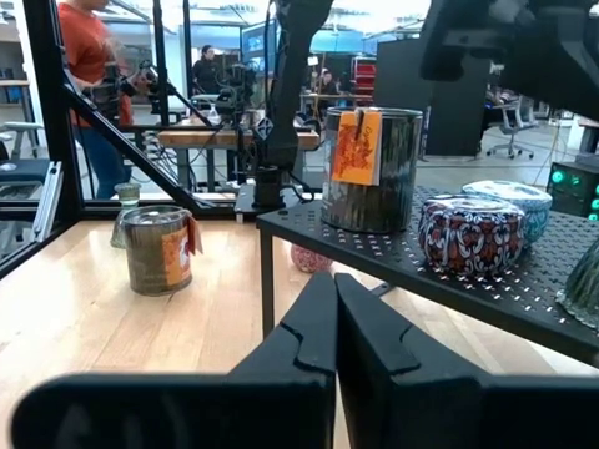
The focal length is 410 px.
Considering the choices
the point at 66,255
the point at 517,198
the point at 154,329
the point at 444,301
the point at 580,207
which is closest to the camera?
the point at 444,301

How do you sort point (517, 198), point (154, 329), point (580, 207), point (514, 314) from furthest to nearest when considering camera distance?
point (580, 207)
point (154, 329)
point (517, 198)
point (514, 314)

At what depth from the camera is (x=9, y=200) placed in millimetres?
727

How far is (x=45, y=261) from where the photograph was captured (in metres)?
0.579

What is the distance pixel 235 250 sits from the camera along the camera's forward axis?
0.626 m

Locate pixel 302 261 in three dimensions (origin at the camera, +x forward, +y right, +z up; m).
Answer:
(0.580, 0.004, -0.053)

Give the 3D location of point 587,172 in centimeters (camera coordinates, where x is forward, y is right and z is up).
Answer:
(243.3, 174.5, 31.4)

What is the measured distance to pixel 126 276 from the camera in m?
0.536

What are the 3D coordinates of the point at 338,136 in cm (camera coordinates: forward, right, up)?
(32.6, 3.2, 7.1)

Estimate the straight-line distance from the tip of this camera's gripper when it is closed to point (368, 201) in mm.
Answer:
223

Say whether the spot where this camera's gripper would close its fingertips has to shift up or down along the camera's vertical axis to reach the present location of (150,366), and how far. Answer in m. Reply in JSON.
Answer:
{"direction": "down", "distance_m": 0.112}

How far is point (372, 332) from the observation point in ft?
0.235

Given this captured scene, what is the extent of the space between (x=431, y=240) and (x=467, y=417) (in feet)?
0.815

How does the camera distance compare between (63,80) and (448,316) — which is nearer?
(448,316)

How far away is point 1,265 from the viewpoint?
54.6 centimetres

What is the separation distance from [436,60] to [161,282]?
15.29 inches

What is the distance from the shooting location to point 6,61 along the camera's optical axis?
3.645m

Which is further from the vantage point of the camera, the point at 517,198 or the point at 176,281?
the point at 176,281

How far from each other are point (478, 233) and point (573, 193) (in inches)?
110.39

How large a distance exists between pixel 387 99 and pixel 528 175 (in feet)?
4.151

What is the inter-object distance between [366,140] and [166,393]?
0.972 ft

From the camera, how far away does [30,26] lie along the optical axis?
643 mm

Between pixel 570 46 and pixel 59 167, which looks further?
pixel 59 167

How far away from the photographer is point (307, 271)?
561mm

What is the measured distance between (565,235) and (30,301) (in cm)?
56.3

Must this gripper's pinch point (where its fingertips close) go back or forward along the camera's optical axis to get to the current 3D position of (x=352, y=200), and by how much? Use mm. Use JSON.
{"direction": "forward", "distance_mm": 219}

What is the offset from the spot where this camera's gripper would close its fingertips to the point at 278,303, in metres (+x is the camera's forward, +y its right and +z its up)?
(0.371, -0.035, -0.075)
